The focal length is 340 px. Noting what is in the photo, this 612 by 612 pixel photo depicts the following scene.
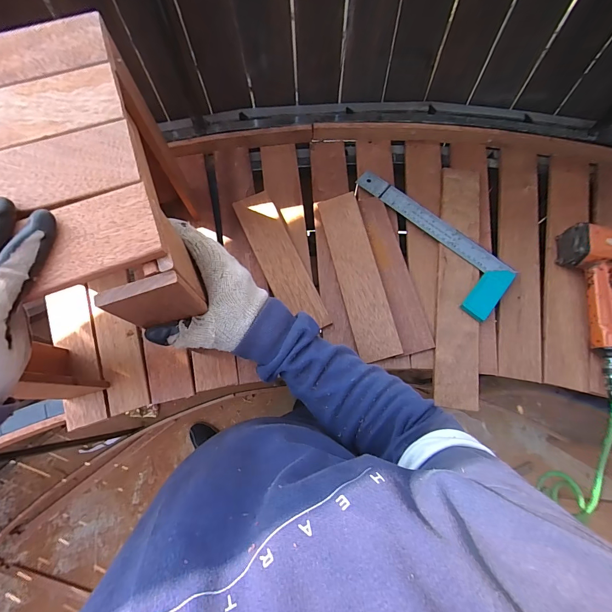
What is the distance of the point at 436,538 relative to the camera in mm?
189

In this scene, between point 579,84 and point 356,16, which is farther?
point 579,84

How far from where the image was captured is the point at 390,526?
0.646ft

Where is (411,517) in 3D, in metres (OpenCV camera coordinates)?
(0.063, 0.125, 0.200)

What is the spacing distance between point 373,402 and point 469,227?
37.5 centimetres

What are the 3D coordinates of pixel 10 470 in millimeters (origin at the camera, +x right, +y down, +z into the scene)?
(-1120, 625, 1279)

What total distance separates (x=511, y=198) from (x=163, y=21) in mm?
612

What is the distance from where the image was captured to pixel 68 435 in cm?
129.8

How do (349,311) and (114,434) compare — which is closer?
(349,311)

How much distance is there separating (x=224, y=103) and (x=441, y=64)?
14.90 inches

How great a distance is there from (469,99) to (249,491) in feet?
2.38

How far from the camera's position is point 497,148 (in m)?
0.65

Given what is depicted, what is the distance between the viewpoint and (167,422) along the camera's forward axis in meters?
1.29

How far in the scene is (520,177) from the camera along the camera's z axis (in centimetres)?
62.4

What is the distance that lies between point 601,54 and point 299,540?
79.5cm

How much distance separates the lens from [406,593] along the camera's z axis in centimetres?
16.6

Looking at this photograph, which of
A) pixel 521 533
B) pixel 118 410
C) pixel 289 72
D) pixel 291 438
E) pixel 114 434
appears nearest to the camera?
pixel 521 533

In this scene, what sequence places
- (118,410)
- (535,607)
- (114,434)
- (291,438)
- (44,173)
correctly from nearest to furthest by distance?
(535,607) < (44,173) < (291,438) < (118,410) < (114,434)

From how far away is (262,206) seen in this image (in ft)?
1.88

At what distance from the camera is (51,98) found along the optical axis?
0.29 metres

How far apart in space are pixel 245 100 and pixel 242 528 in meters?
0.64

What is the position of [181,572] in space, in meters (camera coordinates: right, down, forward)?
(-0.077, 0.165, 0.209)
